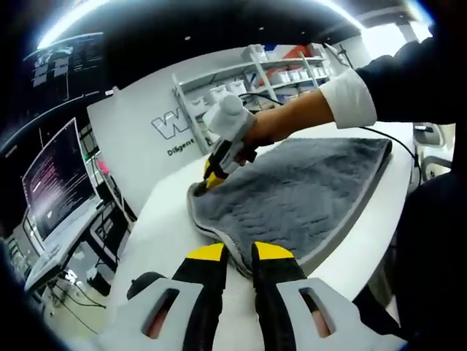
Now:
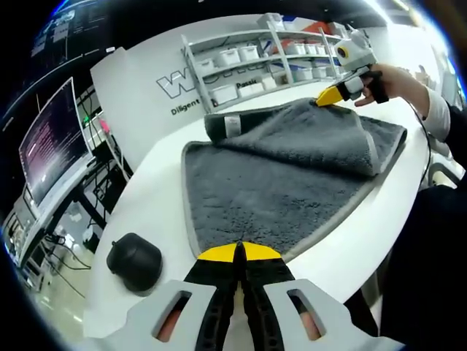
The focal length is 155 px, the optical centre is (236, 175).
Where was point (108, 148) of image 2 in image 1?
[107, 189]
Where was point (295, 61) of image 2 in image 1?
[281, 90]
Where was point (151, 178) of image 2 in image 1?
[158, 221]
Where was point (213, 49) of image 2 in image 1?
[202, 87]
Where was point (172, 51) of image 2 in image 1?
[164, 91]
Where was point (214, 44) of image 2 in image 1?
[203, 83]
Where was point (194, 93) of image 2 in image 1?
[188, 133]
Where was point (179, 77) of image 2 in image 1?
[172, 116]
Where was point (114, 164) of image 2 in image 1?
[114, 205]
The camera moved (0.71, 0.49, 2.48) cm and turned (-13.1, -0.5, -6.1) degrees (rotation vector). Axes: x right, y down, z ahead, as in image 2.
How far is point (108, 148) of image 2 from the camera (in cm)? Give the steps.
Match in image 1: (107, 189)
Lens distortion: too large to triangulate
Depth by eye ≈ 194.7 cm
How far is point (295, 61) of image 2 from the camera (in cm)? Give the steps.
Match in image 1: (281, 90)
Lens distortion: too large to triangulate
Depth by eye ≈ 265.2 cm
